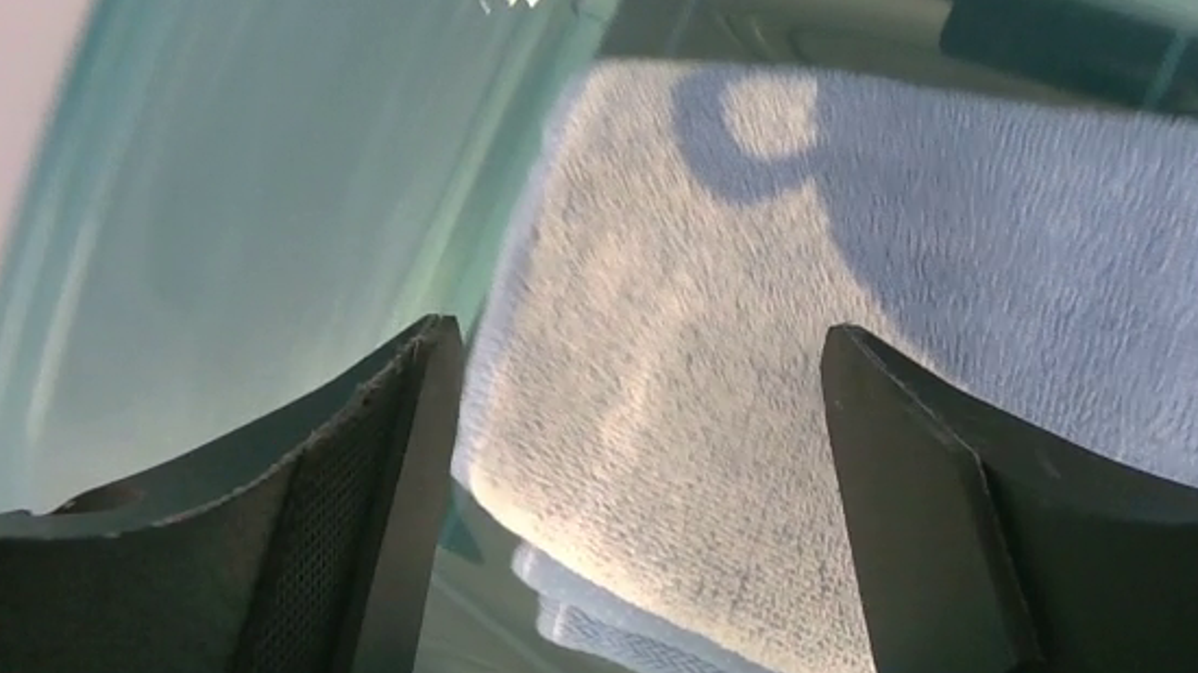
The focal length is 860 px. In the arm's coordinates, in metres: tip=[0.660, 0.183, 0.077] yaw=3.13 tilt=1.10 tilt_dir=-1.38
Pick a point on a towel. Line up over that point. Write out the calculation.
Towel: at (1135, 279)
Where the gripper would land: (731, 358)
Offset right in the picture ≈ 0.086 m
Offset up in the picture ≈ 0.013 m
Picture right, in the arm's axes = (cos(yaw), sin(yaw)) = (cos(3.13), sin(3.13)) = (-1.000, 0.012)
Picture up, in the arm's axes = (-sin(yaw), cos(yaw)) = (-0.012, -1.000)
Move = offset right × picture right + offset up × picture up = 0.086 × (-1.000, 0.012) + 0.013 × (-0.012, -1.000) = (-0.086, -0.012) m
Target = tip + move = (0.660, 0.183) + (-0.086, -0.012) = (0.574, 0.171) m
Distance to move = √((-0.086)² + (-0.012)²) = 0.087 m
Lined up before moving (within 0.02 m)? 0.087 ≥ 0.02, so no
